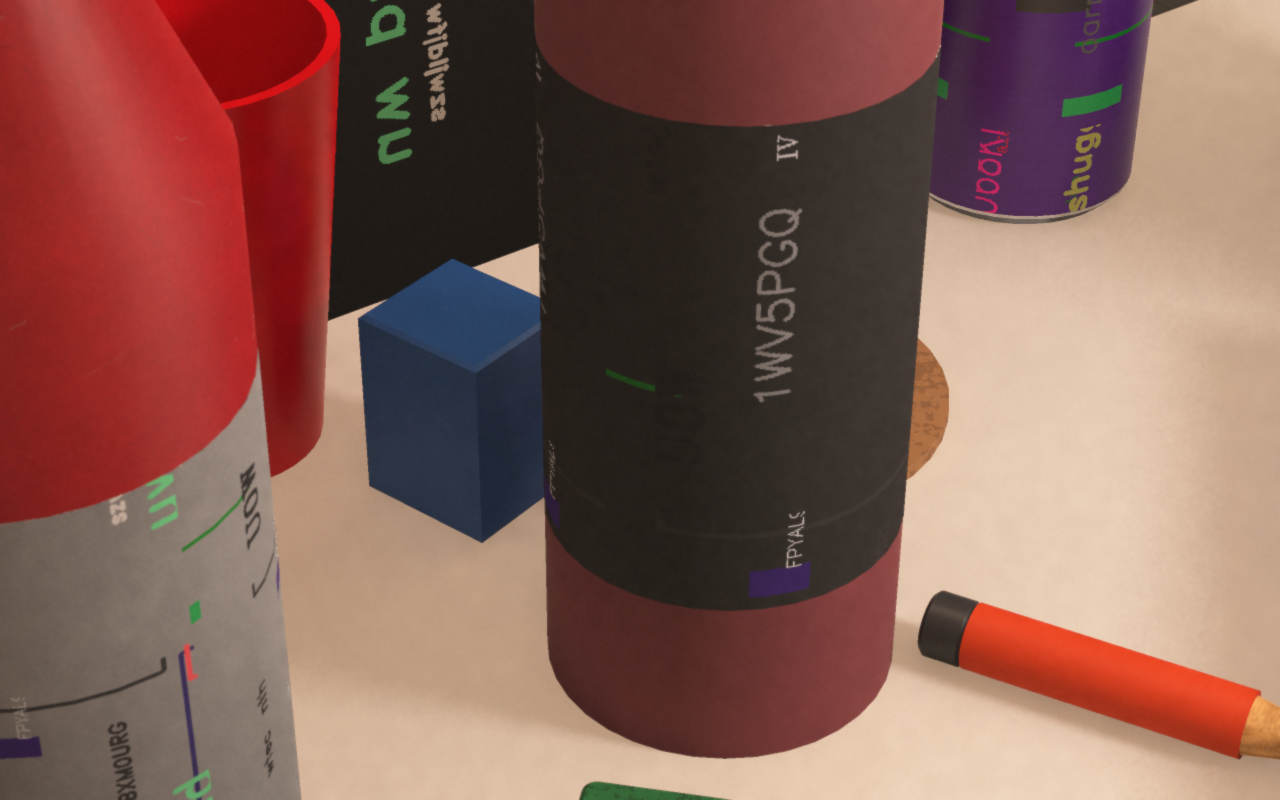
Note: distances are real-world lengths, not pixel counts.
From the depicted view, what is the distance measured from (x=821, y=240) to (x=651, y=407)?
0.159 ft

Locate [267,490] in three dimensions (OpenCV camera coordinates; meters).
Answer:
(-0.058, 0.014, 0.406)

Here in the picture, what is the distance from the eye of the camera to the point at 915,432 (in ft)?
2.073

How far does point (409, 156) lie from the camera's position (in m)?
1.069

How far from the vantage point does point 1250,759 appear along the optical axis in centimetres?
54.4

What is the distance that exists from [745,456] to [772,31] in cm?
9.0

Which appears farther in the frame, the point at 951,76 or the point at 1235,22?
the point at 1235,22

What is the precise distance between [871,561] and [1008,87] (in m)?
0.205

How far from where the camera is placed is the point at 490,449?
58.9 cm

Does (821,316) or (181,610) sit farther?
(821,316)

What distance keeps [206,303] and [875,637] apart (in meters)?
0.219

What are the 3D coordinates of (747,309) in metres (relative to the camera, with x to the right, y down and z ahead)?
(0.020, -0.017, 0.479)

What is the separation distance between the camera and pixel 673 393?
49.2cm

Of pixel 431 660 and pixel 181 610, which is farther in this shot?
pixel 431 660

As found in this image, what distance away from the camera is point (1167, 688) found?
1.775 ft

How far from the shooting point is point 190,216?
359mm

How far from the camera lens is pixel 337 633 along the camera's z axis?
0.576m
